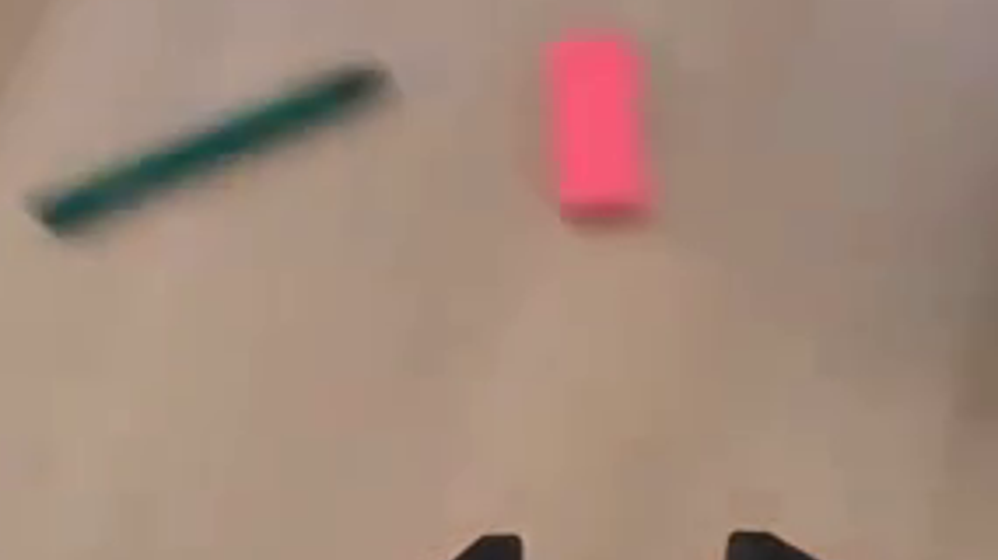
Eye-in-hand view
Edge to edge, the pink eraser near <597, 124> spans 0.8 inches.
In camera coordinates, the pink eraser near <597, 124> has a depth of 10.1 inches.
